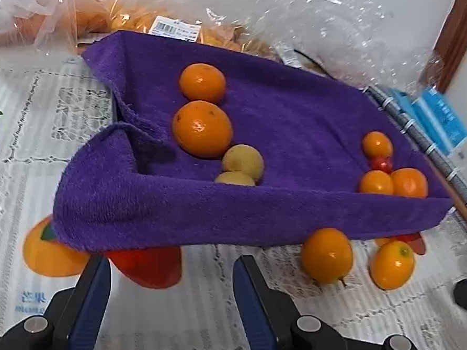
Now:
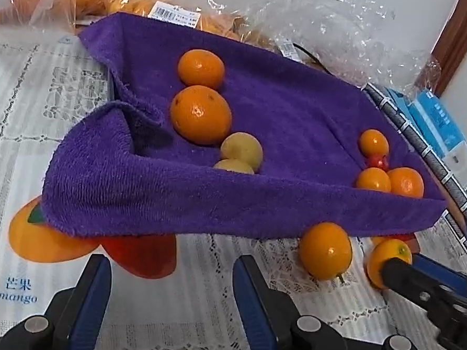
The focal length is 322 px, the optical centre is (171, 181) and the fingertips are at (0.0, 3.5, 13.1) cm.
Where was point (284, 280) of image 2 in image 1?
[287, 286]
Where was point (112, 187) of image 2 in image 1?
[118, 204]
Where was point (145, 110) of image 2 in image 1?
[147, 129]
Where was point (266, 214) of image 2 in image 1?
[267, 223]
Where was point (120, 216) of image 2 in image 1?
[127, 230]
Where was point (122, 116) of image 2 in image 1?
[125, 137]
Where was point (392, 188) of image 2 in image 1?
[395, 190]
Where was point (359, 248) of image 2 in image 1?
[363, 251]
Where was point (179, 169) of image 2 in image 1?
[180, 185]
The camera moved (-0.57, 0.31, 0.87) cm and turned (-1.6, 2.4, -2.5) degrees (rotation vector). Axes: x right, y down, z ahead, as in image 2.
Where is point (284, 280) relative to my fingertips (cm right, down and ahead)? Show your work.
Same point in image 1: (287, 286)
Lens distortion: significant, but it mostly cancels in the depth
Without the rotation = (287, 286) rotated by (1.6, -2.4, 2.5) degrees = (267, 279)
Shift in x = 267 − 284 = -17 px
Pixels from centre = 267 − 171 = 96 px
Depth = (focal length × move right − pixels from centre × move ahead) / shift = (322 × (-0.57) − 96 × 0.87) / (-17) = (-183.54 − 83.52) / (-17) = -267.06 / (-17) = 15.7 cm
Right of the camera ≈ 6.0 cm
Down from the camera ≈ 5.3 cm
Offset = (right, down, depth) − fingertips = (6.0, 5.3, 15.7) − (0.0, 3.5, 13.1) = (6.0, 1.8, 2.6) cm
Would the fingertips close on that exact spot? no
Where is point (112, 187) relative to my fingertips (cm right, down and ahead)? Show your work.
Same point in image 1: (118, 204)
Lens distortion: small
Without the rotation = (118, 204) rotated by (1.6, -2.4, 2.5) degrees = (103, 192)
Shift in x = 103 − 112 = -9 px, too small to triangulate
Depth ≈ 13.8 cm
Right of the camera = (x − centre x) × depth / focal length = (112 − 171) × 13.8 / 322 = -2.5 cm
Down from the camera = (y − centre y) × depth / focal length = (187 − 181) × 13.8 / 322 = 0.3 cm
Offset = (right, down, depth) − fingertips = (-2.5, 0.3, 13.8) − (0.0, 3.5, 13.1) = (-2.5, -3.2, 0.7) cm
Would the fingertips close on that exact spot? no
